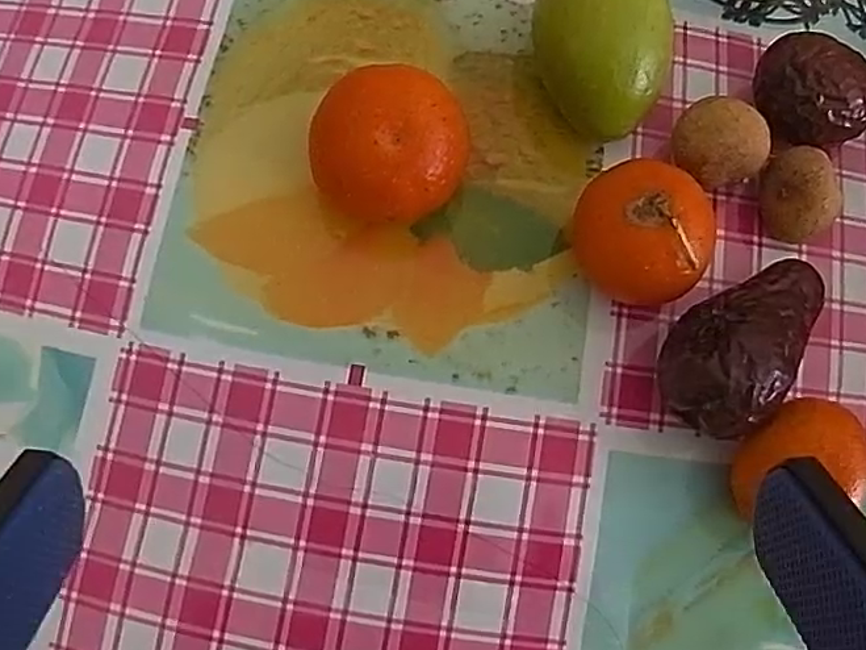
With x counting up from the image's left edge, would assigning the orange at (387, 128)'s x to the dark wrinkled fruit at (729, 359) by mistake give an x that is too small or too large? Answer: too small
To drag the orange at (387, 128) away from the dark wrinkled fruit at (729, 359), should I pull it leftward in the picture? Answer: yes
